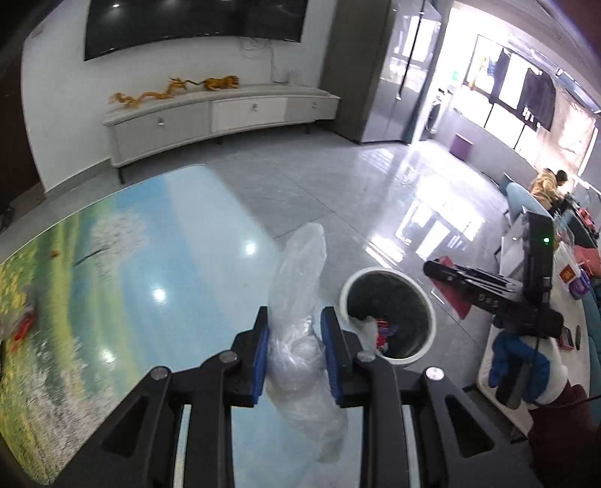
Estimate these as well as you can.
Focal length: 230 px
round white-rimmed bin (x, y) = 387,317
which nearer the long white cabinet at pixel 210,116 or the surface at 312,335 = surface at 312,335
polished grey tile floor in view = YES
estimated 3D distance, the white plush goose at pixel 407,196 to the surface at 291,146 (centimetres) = no white plush goose visible
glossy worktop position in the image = 158,263
